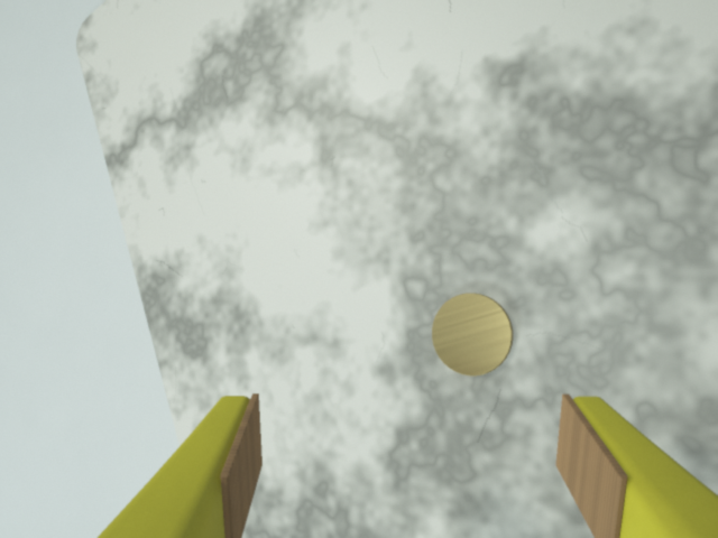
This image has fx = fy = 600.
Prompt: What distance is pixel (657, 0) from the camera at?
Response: 0.157 m

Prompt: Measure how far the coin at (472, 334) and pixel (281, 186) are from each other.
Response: 0.086 m

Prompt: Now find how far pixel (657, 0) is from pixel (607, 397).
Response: 0.105 m

